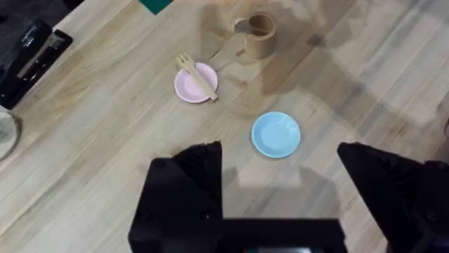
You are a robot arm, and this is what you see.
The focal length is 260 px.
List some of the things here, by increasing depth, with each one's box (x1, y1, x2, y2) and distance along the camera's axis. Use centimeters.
light blue plate: [251, 112, 301, 158], 42.9 cm
brown cup: [235, 12, 277, 59], 46.1 cm
wooden fork: [176, 53, 218, 102], 46.8 cm
pink plate: [175, 63, 218, 103], 46.8 cm
black stapler: [0, 20, 73, 110], 48.0 cm

